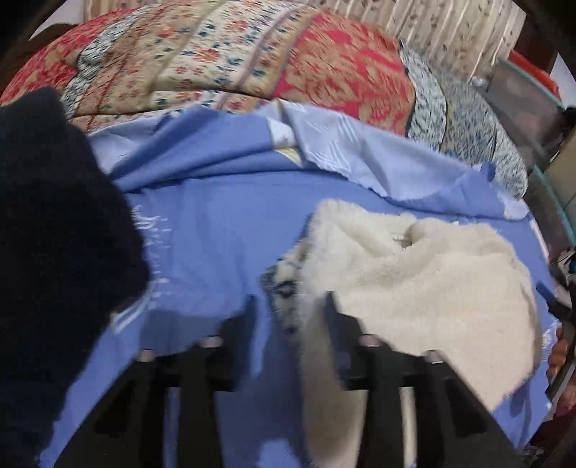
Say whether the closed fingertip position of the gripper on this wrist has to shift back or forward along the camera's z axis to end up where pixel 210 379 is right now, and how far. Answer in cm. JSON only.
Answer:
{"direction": "back", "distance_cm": 7.0}

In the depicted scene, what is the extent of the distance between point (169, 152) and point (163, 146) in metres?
0.011

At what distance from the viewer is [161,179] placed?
0.229m

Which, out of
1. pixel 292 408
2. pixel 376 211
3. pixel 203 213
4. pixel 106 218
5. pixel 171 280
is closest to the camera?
pixel 106 218

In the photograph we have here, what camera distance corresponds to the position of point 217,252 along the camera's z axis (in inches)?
8.04

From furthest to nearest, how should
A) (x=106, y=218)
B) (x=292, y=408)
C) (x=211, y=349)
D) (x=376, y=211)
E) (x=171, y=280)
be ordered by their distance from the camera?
(x=376, y=211), (x=171, y=280), (x=292, y=408), (x=106, y=218), (x=211, y=349)

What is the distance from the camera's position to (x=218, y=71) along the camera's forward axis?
233mm

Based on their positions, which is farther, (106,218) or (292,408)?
(292,408)

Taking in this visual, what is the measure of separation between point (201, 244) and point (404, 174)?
0.952ft

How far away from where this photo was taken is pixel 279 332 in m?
0.177

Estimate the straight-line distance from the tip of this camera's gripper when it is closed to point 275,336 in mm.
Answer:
62

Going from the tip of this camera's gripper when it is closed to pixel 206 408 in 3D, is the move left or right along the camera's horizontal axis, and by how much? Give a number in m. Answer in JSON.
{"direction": "left", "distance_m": 0.024}

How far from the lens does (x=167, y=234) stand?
0.206m

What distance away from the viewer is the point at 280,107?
0.255 meters

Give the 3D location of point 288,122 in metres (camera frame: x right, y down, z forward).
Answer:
(-0.002, -0.160, 0.259)

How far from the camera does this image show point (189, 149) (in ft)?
0.758

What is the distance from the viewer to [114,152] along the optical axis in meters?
0.226

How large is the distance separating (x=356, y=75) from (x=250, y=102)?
18.0 cm

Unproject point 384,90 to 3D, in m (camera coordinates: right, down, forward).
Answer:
(0.159, -0.259, 0.278)

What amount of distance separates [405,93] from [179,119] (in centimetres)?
37.4

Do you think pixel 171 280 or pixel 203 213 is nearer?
pixel 171 280

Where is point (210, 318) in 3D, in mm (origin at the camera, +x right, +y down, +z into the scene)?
(-66, 62, 170)

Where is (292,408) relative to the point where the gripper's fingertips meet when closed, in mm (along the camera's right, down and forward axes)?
(3, 98, 13)

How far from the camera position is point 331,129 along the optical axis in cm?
27.6

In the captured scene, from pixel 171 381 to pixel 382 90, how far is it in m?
0.423

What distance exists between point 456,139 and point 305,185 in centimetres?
36.3

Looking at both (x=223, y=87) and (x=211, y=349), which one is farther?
(x=223, y=87)
